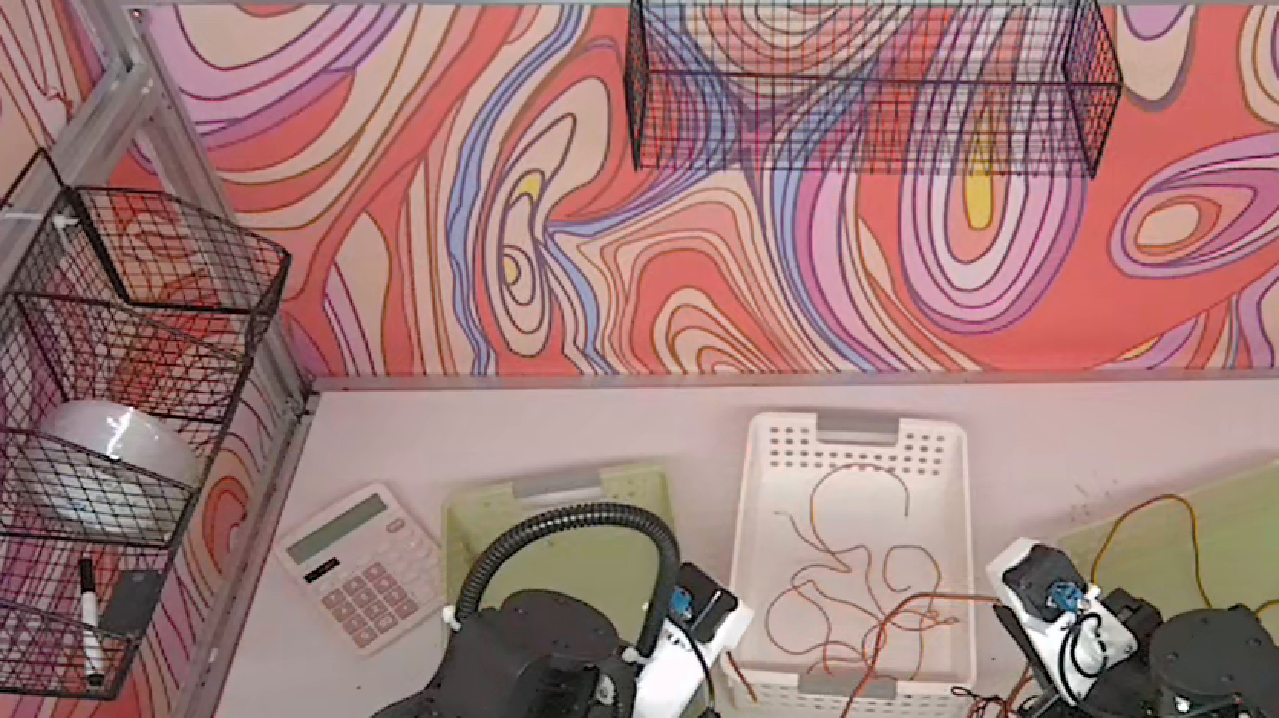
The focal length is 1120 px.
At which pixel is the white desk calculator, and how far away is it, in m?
(366, 559), 1.051 m
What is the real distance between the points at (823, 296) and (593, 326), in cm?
25.4
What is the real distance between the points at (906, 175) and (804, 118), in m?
0.121
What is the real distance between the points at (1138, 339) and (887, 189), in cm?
35.3
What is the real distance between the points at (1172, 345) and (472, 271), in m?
0.772
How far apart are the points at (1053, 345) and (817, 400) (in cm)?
27.1
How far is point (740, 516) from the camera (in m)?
1.016
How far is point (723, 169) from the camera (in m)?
1.104
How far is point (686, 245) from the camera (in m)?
1.153
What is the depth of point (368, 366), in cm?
125.9
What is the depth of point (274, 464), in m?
1.217
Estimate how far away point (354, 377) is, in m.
1.271
